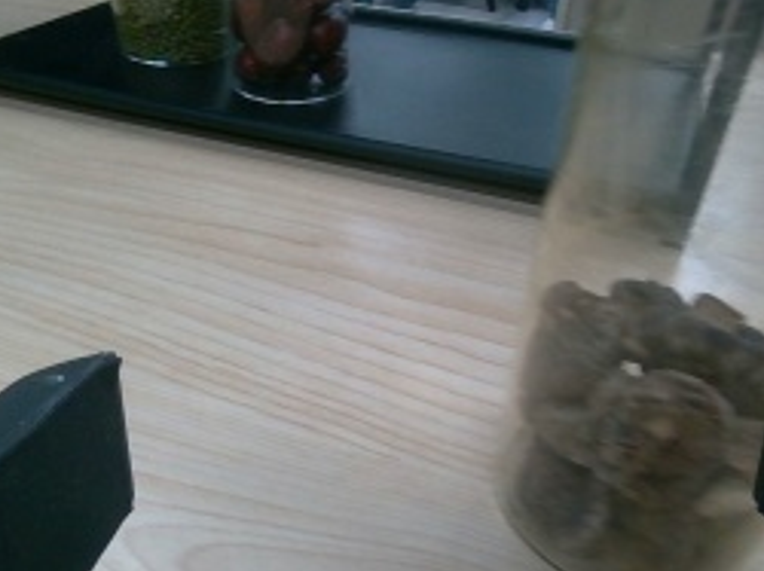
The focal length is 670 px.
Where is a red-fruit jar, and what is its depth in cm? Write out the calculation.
Location: (285, 1)
Edge pixels: (236, 35), (346, 35)
Size in the image = 346 - 236 = 110 px
Real size ≈ 5.3 cm
Distance from the camera = focal length × real size / size in the image = 670 × 5.3 / 110 = 32.3 cm
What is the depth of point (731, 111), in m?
0.085
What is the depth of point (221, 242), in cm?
24.6
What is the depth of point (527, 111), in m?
0.328
